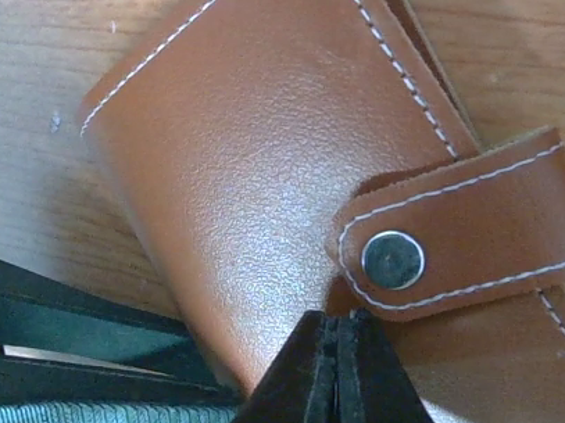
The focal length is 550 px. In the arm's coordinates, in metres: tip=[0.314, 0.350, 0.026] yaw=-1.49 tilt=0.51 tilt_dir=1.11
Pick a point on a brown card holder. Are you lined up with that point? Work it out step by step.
Brown card holder: at (283, 142)
Going straight down, the gripper lands at: (380, 291)
Gap right in the image ~ -0.015 m
Gap up in the image ~ 0.031 m
Image right, in the arm's axes = (cos(yaw), sin(yaw)) = (cos(-1.49), sin(-1.49)) = (0.081, -0.997)
Image up, in the arm's axes = (-sin(yaw), cos(yaw)) = (0.997, 0.081)
Move = gap right * image right + gap up * image up = -0.015 * (0.081, -0.997) + 0.031 * (0.997, 0.081) = (0.030, 0.017) m
New position = tip + move = (0.314, 0.350) + (0.030, 0.017) = (0.344, 0.367) m
Length of the move = sqrt(0.030**2 + 0.017**2) = 0.034 m
Lined up (within 0.02 m)? 0.034 >= 0.02, so no
